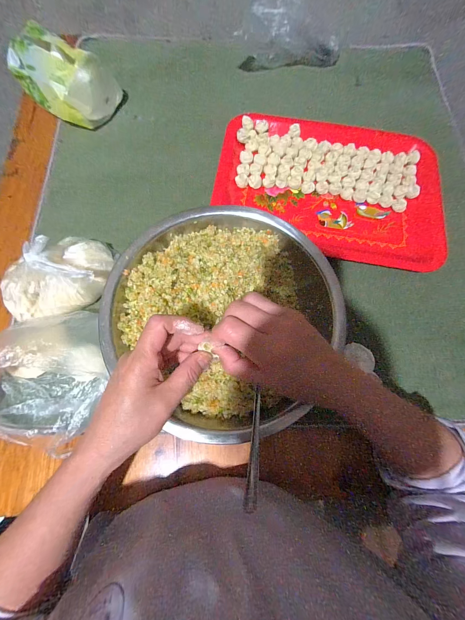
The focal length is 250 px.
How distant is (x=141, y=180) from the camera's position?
17.35 inches

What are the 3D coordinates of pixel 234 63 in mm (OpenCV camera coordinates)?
(3, -516, 530)

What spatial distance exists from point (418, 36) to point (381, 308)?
618 millimetres

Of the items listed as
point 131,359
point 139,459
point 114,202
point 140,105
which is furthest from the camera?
point 140,105

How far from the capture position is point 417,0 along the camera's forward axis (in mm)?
508

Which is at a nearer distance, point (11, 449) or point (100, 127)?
point (11, 449)

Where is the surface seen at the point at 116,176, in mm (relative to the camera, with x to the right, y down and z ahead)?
(-203, -232, 440)

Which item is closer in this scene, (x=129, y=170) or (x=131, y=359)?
(x=131, y=359)

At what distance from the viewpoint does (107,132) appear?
1.530 feet

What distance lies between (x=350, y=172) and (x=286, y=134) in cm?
13.6

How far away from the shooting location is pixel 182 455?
0.331 m

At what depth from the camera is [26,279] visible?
1.112ft

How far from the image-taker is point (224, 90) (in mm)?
514

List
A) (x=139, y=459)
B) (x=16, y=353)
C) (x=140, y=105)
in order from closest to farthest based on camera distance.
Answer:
1. (x=16, y=353)
2. (x=139, y=459)
3. (x=140, y=105)

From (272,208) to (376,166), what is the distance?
21.0 cm

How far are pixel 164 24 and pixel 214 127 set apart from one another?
292mm

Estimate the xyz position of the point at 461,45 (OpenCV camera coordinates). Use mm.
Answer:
(464, -535, 510)

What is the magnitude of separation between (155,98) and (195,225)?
1.139ft

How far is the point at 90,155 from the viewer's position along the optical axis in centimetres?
45.0

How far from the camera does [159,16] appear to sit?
0.528 meters

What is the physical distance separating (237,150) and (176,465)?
51.4 cm

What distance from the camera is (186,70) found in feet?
1.732

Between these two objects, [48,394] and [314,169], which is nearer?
[48,394]
